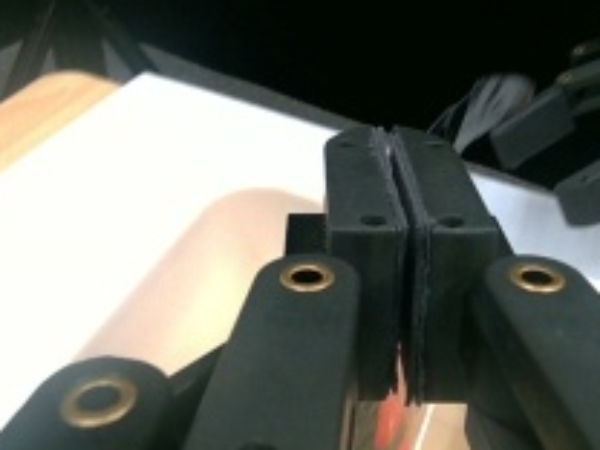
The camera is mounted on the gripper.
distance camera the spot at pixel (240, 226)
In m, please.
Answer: 0.224 meters
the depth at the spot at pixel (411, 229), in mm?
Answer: 90 millimeters
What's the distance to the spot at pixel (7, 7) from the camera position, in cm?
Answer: 117.1 centimeters
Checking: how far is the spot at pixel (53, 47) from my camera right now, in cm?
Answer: 127.8 centimeters
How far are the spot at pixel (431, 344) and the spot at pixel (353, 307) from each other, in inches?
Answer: 0.9 inches
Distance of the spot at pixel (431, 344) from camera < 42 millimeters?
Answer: No
